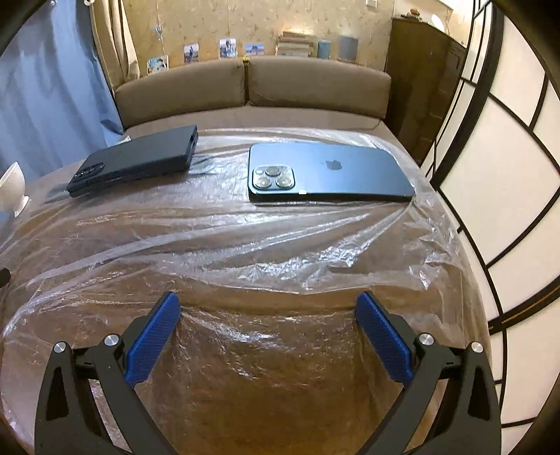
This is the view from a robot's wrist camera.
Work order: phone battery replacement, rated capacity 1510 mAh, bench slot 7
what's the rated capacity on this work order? 1510 mAh
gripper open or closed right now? It's open, with a wide gap between the two fingers.
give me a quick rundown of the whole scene A brown table covered in wrinkled clear plastic has a blue phone and a dark, flat slab-like device lying on it. A brown cushioned sofa sits behind it, with a blue curtain on the left and white panels with dark strips on the right. Two black gripper fingers with blue pads reach in from the bottom.
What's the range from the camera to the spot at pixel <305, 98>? 43 inches.
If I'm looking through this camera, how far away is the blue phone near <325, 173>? 6 inches.
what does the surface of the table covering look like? It's a clear, shiny plastic film with wrinkles and creases all over it.
